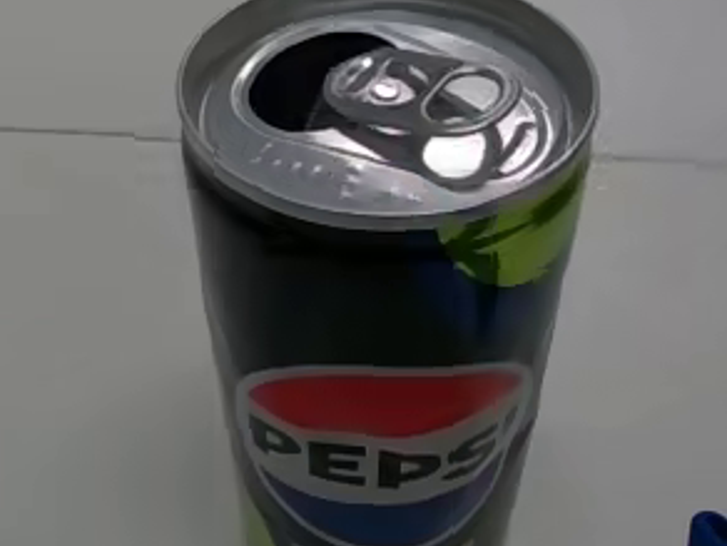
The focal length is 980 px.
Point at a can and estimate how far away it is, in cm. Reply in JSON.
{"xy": [389, 295], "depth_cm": 11.5}
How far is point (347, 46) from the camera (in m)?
0.129
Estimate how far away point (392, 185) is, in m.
0.112
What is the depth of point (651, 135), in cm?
27.8
